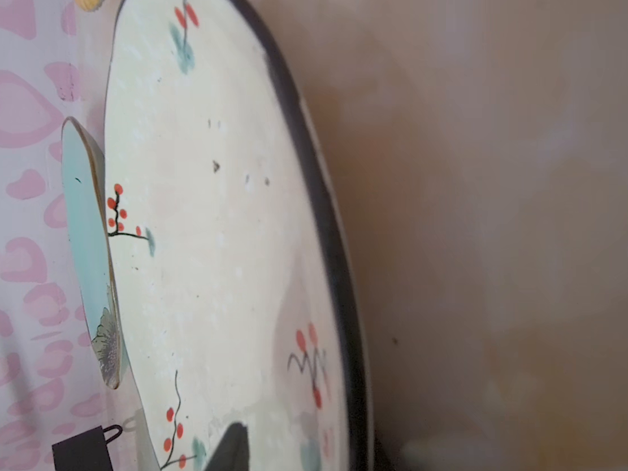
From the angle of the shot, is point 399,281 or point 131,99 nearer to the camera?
point 399,281

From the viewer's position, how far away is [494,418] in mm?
69

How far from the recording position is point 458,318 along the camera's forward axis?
0.07 meters

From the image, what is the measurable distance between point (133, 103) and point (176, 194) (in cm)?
3.8

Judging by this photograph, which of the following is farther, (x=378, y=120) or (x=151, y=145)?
(x=151, y=145)

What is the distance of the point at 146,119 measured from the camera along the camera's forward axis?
0.480 feet

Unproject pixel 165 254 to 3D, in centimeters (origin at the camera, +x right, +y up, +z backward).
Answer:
(-6.7, -0.8, -16.8)

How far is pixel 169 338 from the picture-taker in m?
0.18

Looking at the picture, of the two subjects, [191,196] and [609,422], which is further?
[191,196]

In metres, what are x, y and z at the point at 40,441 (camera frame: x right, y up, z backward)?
(-0.466, -0.328, -0.631)

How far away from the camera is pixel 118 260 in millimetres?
203

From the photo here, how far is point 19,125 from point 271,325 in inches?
16.13

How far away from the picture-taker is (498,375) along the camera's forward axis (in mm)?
67

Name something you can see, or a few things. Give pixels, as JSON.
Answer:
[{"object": "pale blue flowered plate", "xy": [91, 250]}]

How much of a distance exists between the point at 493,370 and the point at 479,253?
0.063 ft

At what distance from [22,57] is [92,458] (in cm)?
38.9

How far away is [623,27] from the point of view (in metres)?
0.05

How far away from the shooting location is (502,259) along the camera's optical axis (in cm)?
6.3
